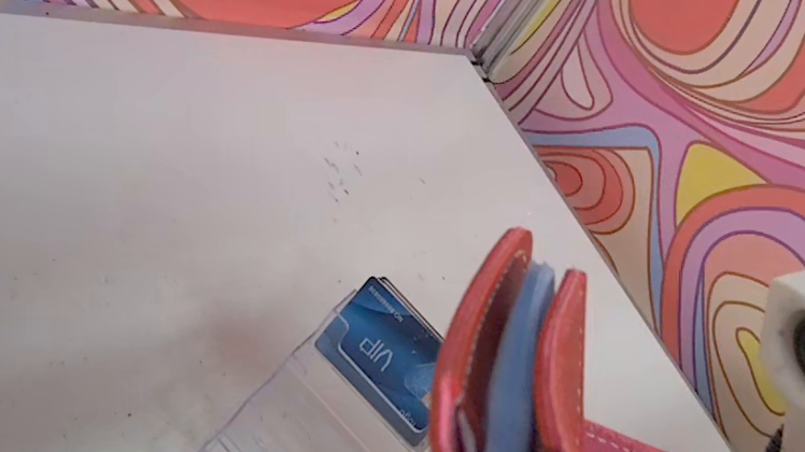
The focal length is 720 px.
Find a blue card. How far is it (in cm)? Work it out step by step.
Location: (378, 341)
Endpoints: (361, 393), (429, 327)
Span in pixels = sqrt((429 - 361)^2 + (393 - 327)^2) = 95 px
True span ≈ 5.5 cm
Distance from the camera = focal length * true span / span in pixels = 720 * 5.5 / 95 = 41.7 cm
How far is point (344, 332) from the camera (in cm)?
43.6
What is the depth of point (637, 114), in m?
0.88
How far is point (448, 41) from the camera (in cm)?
95.1
